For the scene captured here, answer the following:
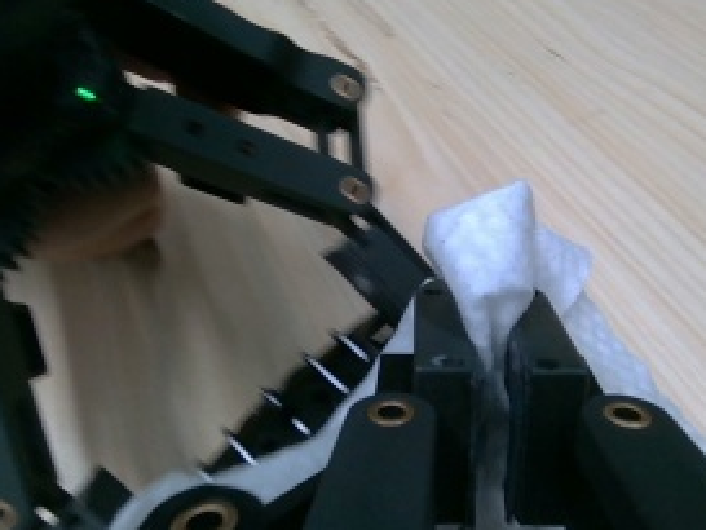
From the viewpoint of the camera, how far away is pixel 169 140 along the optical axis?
0.112m

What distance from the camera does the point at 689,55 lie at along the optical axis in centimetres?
23.7

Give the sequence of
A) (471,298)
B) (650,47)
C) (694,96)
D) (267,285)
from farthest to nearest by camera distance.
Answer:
1. (650,47)
2. (694,96)
3. (267,285)
4. (471,298)

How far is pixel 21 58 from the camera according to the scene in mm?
100

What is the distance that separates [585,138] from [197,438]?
0.172m

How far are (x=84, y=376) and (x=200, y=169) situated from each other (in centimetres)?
8.9

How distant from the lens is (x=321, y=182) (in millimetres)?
120

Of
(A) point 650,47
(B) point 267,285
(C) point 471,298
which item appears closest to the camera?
(C) point 471,298

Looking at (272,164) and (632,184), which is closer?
(272,164)

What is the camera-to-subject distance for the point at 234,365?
0.552 ft

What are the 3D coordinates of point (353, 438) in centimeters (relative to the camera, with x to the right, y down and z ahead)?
(0.0, 2.0, 6.4)

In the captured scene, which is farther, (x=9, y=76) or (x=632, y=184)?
(x=632, y=184)

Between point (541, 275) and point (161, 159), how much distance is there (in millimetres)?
78

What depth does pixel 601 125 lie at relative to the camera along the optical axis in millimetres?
215

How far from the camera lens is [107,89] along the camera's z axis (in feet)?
0.345

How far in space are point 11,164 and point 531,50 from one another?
0.724 ft

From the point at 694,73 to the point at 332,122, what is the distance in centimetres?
18.9

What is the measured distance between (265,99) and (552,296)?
0.243 feet

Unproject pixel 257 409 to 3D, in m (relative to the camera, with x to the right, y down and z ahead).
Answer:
(-0.017, 0.026, 0.102)

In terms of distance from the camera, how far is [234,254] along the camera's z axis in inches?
7.70

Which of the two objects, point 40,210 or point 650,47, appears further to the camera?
point 650,47

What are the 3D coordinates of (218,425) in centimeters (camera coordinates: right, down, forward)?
(-3.6, 4.4, 15.7)

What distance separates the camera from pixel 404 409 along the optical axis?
6.8 cm
